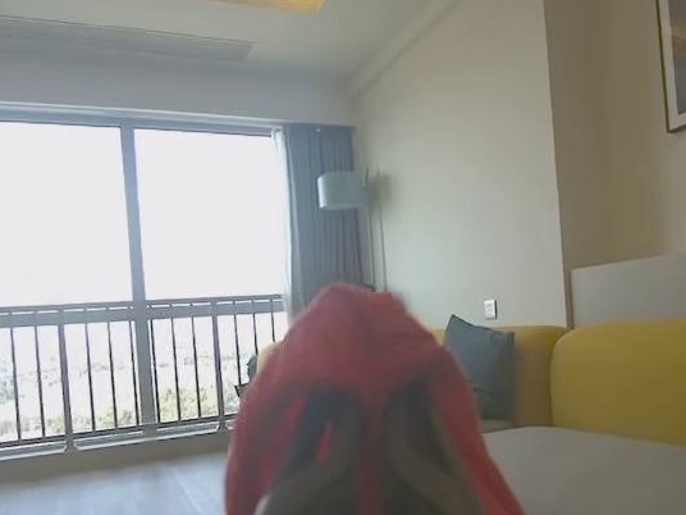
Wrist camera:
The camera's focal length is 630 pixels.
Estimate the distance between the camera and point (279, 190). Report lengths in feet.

12.6 feet

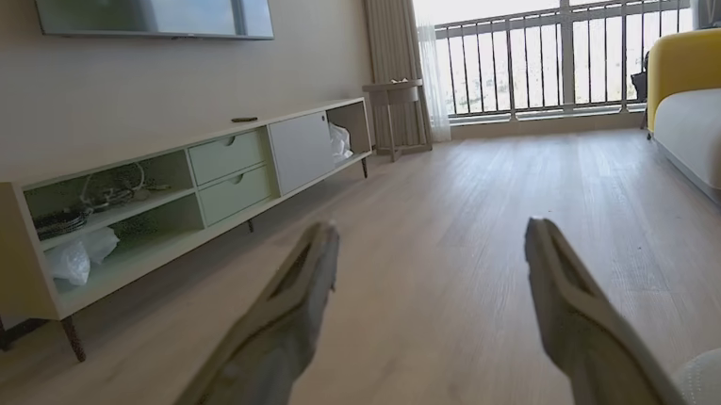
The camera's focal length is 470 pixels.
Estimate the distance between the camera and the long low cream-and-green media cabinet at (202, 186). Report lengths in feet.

5.4 feet

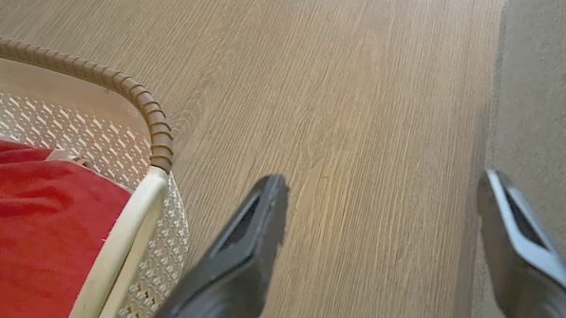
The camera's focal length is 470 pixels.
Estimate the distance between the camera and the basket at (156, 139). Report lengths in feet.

0.9 feet

